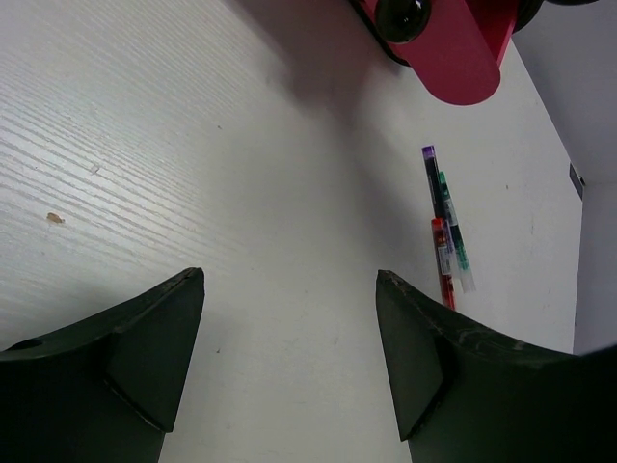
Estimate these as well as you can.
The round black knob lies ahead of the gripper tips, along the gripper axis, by 14 cm.
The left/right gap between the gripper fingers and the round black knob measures 6 cm right.
